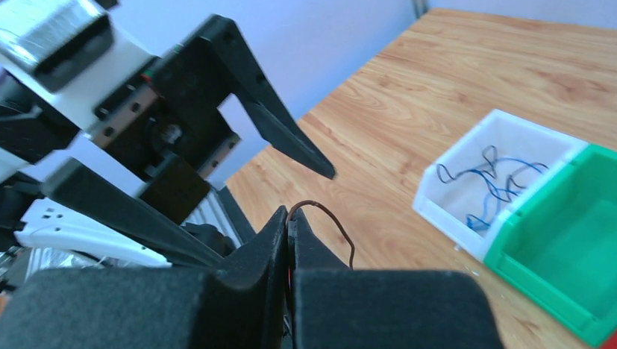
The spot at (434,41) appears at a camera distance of 29.5 inches.
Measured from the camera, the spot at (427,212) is 18.1 inches away.
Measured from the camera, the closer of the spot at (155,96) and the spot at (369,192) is the spot at (155,96).
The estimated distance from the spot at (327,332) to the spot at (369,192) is 21.6 inches.
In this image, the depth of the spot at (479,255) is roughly 15.6 inches.
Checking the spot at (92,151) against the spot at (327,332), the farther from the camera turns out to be the spot at (92,151).
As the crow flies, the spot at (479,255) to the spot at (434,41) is 21.6 inches.
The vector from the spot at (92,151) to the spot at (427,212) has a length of 25.2 inches.
